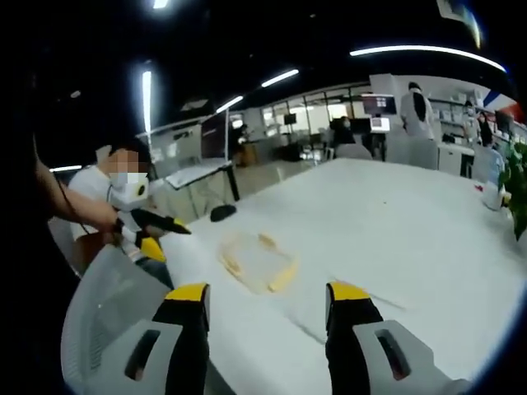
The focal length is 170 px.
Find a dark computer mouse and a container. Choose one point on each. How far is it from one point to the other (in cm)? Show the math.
Dark computer mouse: pixel (222, 212), depth ~ 58.8 cm
Container: pixel (257, 261), depth ~ 36.0 cm
Offset across the image ~ 16.0 cm
Depth offset = 58.8 - 36.0 = 22.8 cm
Total distance = sqrt(offset across the image**2 + depth offset**2) = sqrt(16.0**2 + 22.8**2) = 27.9 cm
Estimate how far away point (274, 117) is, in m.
5.055
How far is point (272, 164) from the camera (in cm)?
493.9
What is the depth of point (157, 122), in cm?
416.2
